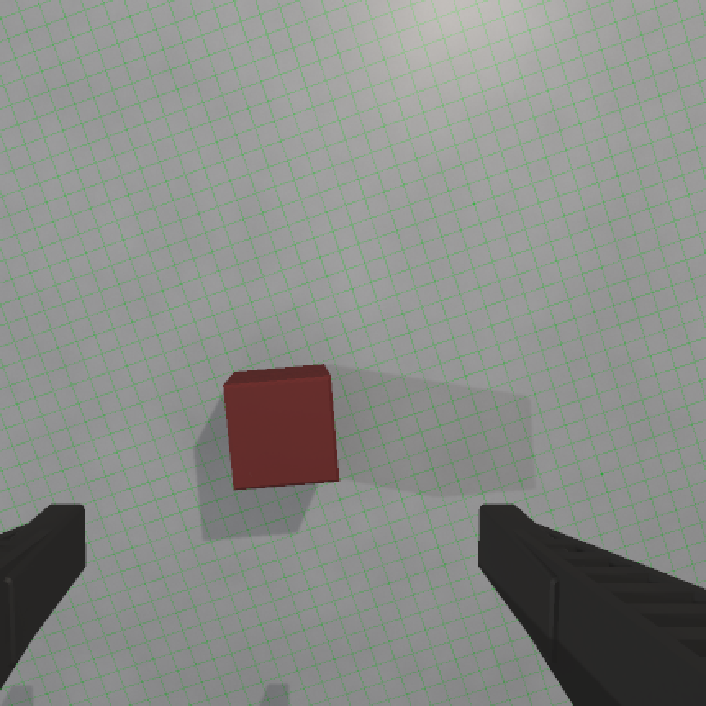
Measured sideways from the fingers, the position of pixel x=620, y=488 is 6 inches right.
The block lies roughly 3 inches from the fingertips.
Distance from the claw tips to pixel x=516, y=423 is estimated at 7 inches.
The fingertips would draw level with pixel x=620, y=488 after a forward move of 5 inches.
